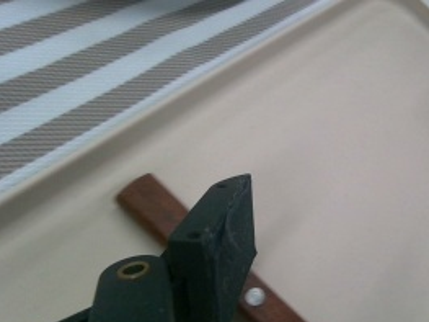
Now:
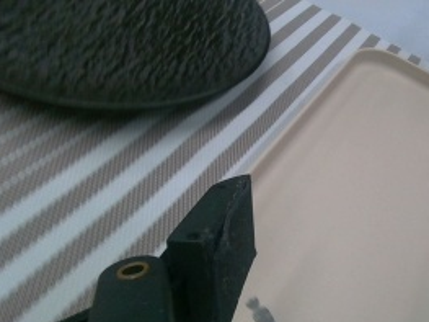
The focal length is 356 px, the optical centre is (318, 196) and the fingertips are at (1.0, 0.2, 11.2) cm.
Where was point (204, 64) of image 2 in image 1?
out of view
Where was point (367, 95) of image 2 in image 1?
[376, 34]
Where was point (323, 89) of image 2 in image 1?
[327, 8]
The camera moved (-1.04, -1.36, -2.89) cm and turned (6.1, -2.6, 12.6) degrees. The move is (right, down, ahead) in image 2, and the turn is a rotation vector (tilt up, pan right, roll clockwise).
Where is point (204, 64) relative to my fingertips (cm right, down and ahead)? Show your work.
In image 1: out of view, so can't triangulate
Depth ≈ 24.3 cm
Right of the camera = (x - centre x) · depth / focal length = (204 - 318) · 24.3 / 356 = -7.8 cm
Down from the camera = (y - centre y) · depth / focal length = (64 - 196) · 24.3 / 356 = -9.0 cm
Offset = (right, down, depth) - fingertips = (-7.8, -9.0, 24.3) - (1.0, 0.2, 11.2) = (-8.8, -9.2, 13.1) cm
Between the fingers? no
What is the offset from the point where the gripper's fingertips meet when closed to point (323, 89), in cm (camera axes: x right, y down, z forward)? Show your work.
In image 1: (327, 8)
Lens distortion: small
With the camera's turn undone = (327, 8) rotated by (-6.1, 2.6, -12.6) degrees = (307, 55)
Parallax in y = 55 - 89 = -34 px
Pixels from centre = 55 - 196 = -141 px
Depth = (focal length · move down - pixels from centre · move ahead) / parallax = (356 · (-1.36) - (-141) · (-2.89)) / (-34) = (-484.16 - 407.49) / (-34) = -891.65 / (-34) = 26.2 cm
Right of the camera = (x - centre x) · depth / focal length = (323 - 318) · 26.2 / 356 = 0.4 cm
Down from the camera = (y - centre y) · depth / focal length = (89 - 196) · 26.2 / 356 = -7.9 cm
Offset = (right, down, depth) - fingertips = (0.4, -7.9, 26.2) - (1.0, 0.2, 11.2) = (-0.6, -8.1, 15.0) cm
Between the fingers? no
